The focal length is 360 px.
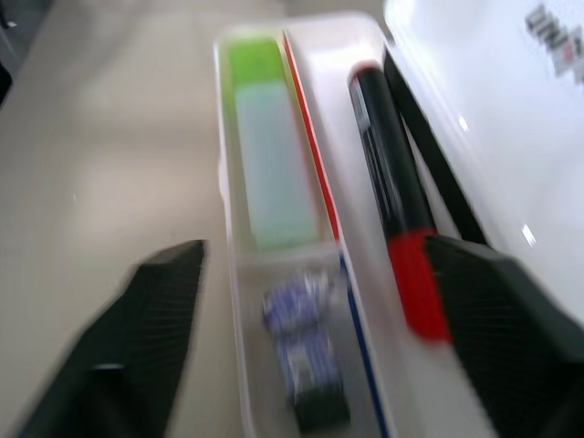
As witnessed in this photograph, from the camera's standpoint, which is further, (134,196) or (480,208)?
(134,196)

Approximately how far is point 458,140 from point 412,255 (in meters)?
0.054

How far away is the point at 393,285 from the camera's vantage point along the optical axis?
5.01 inches

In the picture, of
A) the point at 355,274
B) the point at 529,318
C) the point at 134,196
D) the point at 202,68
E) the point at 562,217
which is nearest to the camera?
the point at 529,318

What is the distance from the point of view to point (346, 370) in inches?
4.59

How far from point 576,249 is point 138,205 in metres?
0.161

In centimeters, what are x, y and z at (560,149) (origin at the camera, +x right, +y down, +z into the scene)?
(8.3, -2.1, 10.7)

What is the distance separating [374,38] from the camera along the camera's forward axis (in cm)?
19.3

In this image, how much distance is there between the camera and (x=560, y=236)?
0.104 meters

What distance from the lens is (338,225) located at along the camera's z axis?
0.133 metres

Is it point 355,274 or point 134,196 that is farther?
point 134,196

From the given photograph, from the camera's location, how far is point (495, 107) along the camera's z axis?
0.422ft

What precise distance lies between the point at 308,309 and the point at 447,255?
4.5 cm

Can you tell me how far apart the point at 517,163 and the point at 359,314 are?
7.3 cm

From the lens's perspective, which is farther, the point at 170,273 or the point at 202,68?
the point at 202,68

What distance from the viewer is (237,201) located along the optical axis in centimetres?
14.7

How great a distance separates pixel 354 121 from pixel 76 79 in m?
0.167

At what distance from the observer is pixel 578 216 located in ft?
0.329

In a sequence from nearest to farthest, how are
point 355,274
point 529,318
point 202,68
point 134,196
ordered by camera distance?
point 529,318 → point 355,274 → point 134,196 → point 202,68

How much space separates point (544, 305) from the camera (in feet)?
0.212

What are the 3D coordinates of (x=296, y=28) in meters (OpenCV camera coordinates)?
(0.005, -0.104, 0.195)

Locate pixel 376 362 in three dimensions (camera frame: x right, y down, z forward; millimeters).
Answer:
(28, 45, 112)

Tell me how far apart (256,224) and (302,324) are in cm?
4.2
